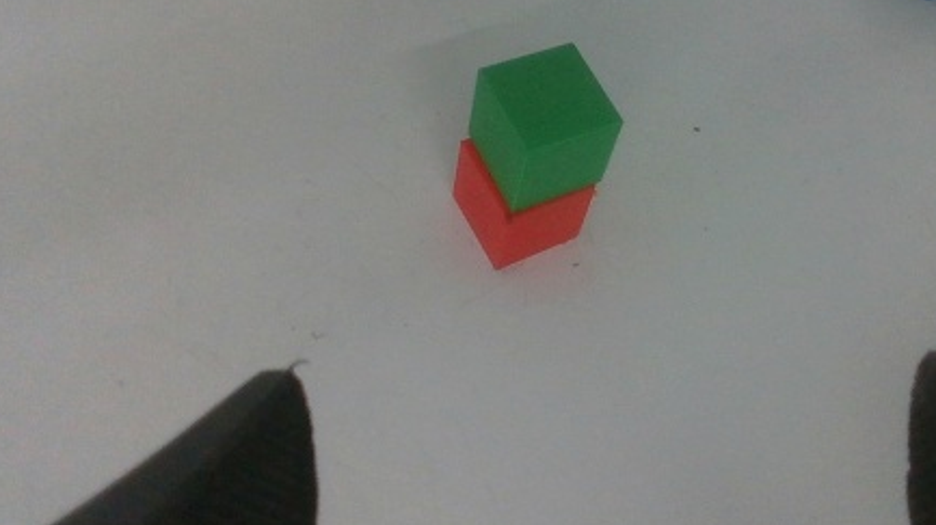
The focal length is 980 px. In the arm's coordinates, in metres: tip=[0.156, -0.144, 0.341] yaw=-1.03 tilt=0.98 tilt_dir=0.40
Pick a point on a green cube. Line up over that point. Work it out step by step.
Green cube: pixel (543, 119)
Where the gripper would land: below the picture
Offset right in the picture ≈ 0.025 m
Offset up in the picture ≈ 0.217 m
Picture right, in the arm's axes = (cos(yaw), sin(yaw)) = (cos(-1.03), sin(-1.03)) = (0.515, -0.857)
Picture up, in the arm's axes = (-sin(yaw), cos(yaw)) = (0.857, 0.515)
Move = offset right × picture right + offset up × picture up = 0.025 × (0.515, -0.857) + 0.217 × (0.857, 0.515) = (0.199, 0.090) m
New position = tip + move = (0.156, -0.144) + (0.199, 0.090) = (0.355, -0.054) m
Distance to move = √(0.199² + 0.090²) = 0.218 m
Already lined up (within 0.02 m)? 0.218 ≥ 0.02, so no
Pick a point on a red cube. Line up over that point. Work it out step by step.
Red cube: pixel (519, 234)
Where the gripper would land: below the picture
Offset right in the picture ≈ 0.024 m
Offset up in the picture ≈ 0.199 m
Picture right, in the arm's axes = (cos(yaw), sin(yaw)) = (cos(-1.03), sin(-1.03)) = (0.515, -0.857)
Picture up, in the arm's axes = (-sin(yaw), cos(yaw)) = (0.857, 0.515)
Move = offset right × picture right + offset up × picture up = 0.024 × (0.515, -0.857) + 0.199 × (0.857, 0.515) = (0.183, 0.082) m
New position = tip + move = (0.156, -0.144) + (0.183, 0.082) = (0.339, -0.062) m
Distance to move = √(0.183² + 0.082²) = 0.201 m
Already lined up (within 0.02 m)? 0.201 ≥ 0.02, so no
